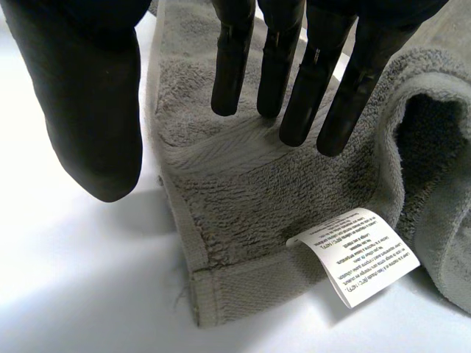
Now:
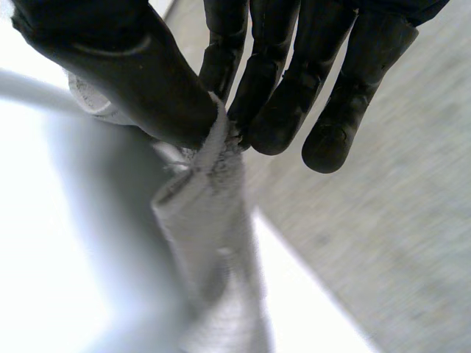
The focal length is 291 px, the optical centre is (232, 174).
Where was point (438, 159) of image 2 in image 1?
out of view
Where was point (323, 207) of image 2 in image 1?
out of view
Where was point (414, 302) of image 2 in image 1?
out of view
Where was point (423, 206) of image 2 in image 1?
out of view
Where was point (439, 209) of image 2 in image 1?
out of view
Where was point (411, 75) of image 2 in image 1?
out of view
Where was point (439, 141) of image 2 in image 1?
out of view
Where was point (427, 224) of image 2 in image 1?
out of view
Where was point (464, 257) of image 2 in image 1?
out of view
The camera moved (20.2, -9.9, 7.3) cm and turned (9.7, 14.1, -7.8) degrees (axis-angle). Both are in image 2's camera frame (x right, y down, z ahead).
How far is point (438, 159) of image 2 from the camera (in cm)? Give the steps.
In image 1: out of view, so can't triangulate
Estimated depth: about 49.4 cm
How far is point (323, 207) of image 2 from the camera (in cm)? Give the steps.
In image 1: out of view, so can't triangulate
Estimated depth: about 59.9 cm
